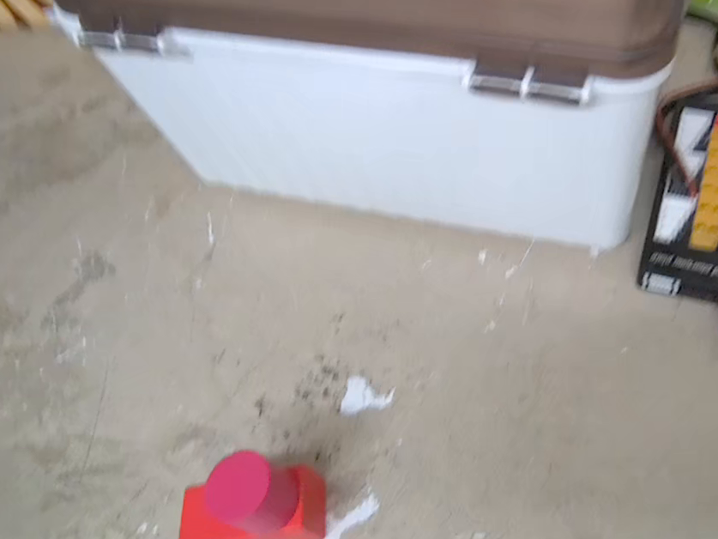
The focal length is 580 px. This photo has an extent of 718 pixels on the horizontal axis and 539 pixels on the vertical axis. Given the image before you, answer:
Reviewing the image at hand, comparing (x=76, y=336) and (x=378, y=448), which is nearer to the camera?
(x=378, y=448)

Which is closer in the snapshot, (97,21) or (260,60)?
(260,60)

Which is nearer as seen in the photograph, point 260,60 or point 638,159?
point 638,159

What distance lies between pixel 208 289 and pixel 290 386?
0.096m

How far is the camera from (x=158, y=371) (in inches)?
15.51

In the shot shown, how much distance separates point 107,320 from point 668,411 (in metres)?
0.356

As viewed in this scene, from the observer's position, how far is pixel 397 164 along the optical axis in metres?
0.341

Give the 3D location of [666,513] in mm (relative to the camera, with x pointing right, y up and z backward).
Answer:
(149, -112, -251)

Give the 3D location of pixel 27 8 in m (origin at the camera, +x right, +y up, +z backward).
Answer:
(-0.315, 0.242, -0.694)

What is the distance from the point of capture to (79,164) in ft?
1.726

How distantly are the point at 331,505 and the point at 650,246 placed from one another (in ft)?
0.733

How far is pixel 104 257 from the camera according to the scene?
1.517ft

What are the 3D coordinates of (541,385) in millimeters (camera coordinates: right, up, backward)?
(102, -61, -307)

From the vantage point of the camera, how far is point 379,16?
0.269 meters

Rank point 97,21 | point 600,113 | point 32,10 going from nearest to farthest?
1. point 600,113
2. point 97,21
3. point 32,10

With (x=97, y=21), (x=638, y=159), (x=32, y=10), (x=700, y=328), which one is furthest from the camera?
(x=32, y=10)

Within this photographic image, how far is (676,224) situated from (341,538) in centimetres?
24.9

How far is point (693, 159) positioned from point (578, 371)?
151 mm

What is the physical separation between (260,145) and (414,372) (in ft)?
0.532

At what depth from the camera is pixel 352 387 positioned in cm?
34.5

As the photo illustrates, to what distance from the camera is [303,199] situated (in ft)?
1.387

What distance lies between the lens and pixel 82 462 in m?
0.377

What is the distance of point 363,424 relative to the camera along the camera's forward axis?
0.330 m
